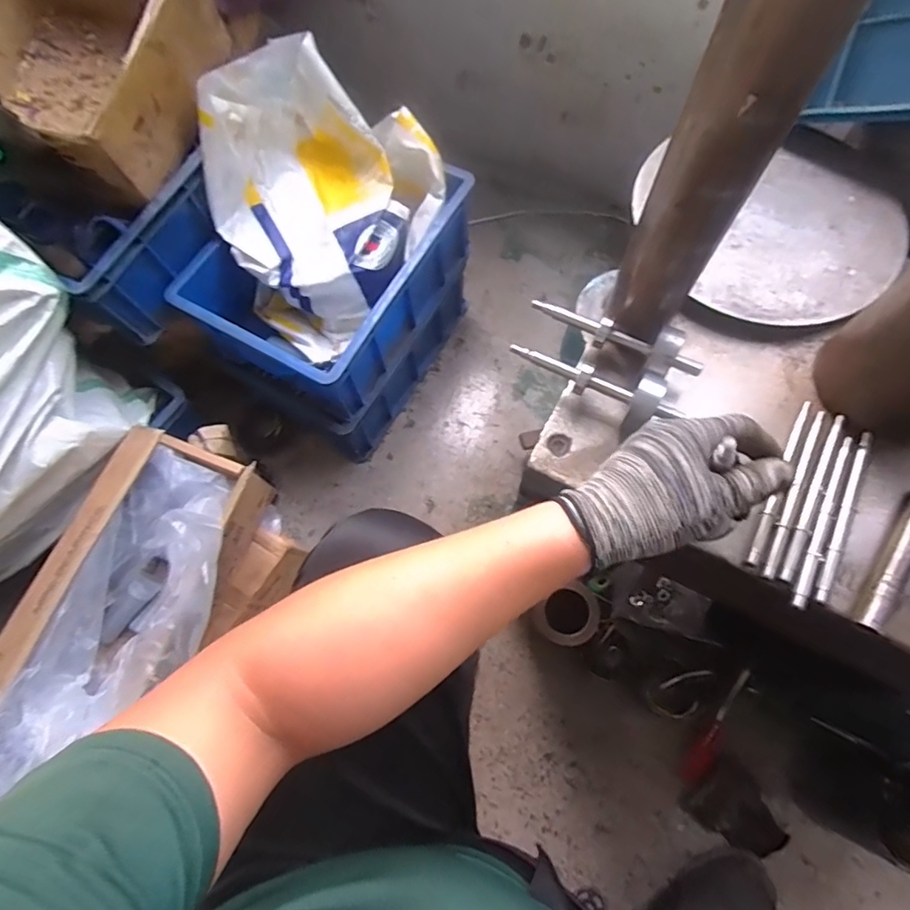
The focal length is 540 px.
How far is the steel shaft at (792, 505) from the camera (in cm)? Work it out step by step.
Edges: (823, 412), (767, 577)
True span ≈ 14.9 cm
Span in the image = √((823 - 767)² + (577 - 412)²) = 174 px
Distance from the camera = focal length · true span / span in the image = 540 · 14.9 / 174 = 46.2 cm
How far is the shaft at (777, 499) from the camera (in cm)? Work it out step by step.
Edges: (810, 402), (748, 568)
True span ≈ 15.4 cm
Span in the image = √((810 - 748)² + (568 - 402)²) = 177 px
Distance from the camera = focal length · true span / span in the image = 540 · 15.4 / 177 = 47.0 cm
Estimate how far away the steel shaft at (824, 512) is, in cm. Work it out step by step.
Edges: (846, 437), (797, 607)
True span ≈ 15.0 cm
Span in the image = √((846 - 797)² + (607 - 437)²) = 177 px
Distance from the camera = focal length · true span / span in the image = 540 · 15.0 / 177 = 45.8 cm
